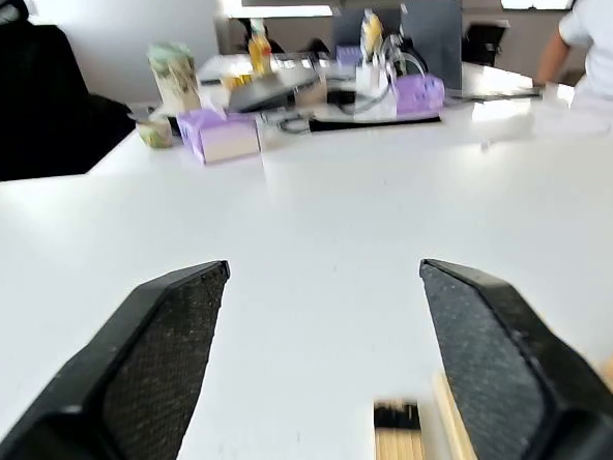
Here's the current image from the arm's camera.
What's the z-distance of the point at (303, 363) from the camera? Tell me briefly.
The point at (303, 363) appears at a camera distance of 20.5cm.

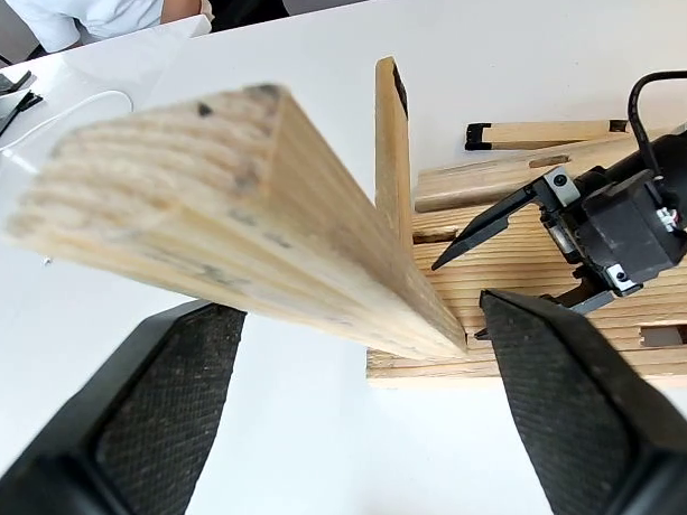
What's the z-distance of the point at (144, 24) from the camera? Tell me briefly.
The point at (144, 24) appears at a camera distance of 96.8cm.

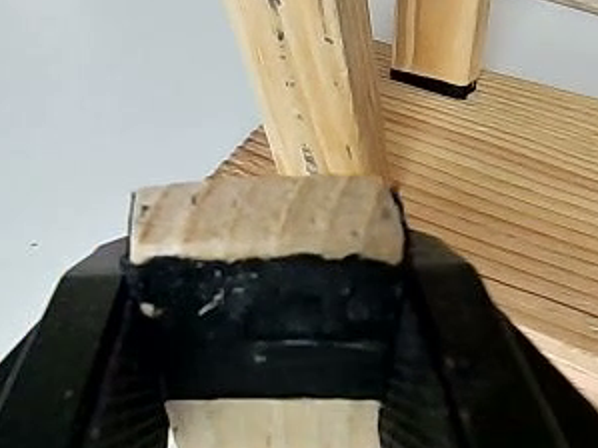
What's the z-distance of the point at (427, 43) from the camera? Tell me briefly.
The point at (427, 43) appears at a camera distance of 24.3cm.

